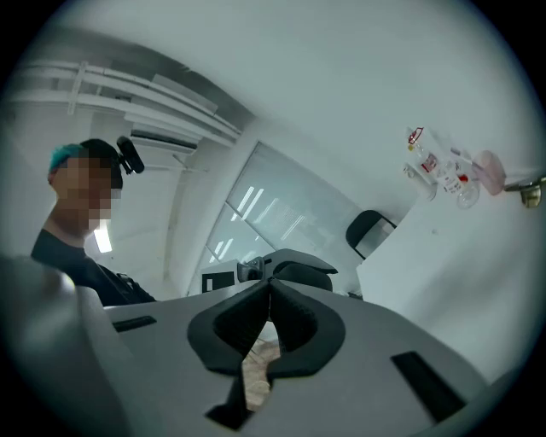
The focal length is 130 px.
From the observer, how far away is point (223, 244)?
2.252m

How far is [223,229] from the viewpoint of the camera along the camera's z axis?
2.214m

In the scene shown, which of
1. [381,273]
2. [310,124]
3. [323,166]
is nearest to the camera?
[381,273]

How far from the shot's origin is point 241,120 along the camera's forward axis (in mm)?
1795

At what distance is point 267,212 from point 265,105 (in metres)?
1.275

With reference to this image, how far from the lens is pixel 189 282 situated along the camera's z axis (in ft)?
9.759

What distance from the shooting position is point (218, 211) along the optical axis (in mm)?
2181

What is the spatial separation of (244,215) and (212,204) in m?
0.723

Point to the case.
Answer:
(300,272)

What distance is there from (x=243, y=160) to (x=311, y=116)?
4.355 ft

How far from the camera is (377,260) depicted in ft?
1.684

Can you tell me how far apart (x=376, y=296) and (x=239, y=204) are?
6.354 ft

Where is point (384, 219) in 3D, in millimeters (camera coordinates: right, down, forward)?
(1232, 39, 1129)

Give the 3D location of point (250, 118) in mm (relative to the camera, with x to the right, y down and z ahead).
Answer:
(-316, -1534, 1718)

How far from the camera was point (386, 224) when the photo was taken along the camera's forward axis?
3.729 feet

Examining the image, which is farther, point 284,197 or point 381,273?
point 284,197

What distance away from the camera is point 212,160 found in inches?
83.97
